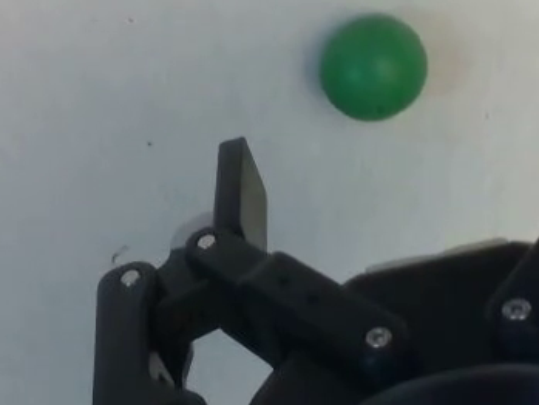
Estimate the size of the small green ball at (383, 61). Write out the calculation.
Physical span ≈ 4.3 cm
Edge pixels: (325, 91), (421, 43)
Span in pixels = √((421 − 325)² + (91 − 43)²) = 107 px
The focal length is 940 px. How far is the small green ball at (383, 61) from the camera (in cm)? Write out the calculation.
Depth = focal length × physical span / span in pixels = 940 × 4.3 / 107 = 37.8 cm
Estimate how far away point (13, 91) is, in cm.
42.4
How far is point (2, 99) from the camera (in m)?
0.427
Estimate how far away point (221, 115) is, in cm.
42.9
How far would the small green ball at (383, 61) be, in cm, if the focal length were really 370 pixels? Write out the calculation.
Depth = focal length × physical span / span in pixels = 370 × 4.3 / 107 = 14.9 cm
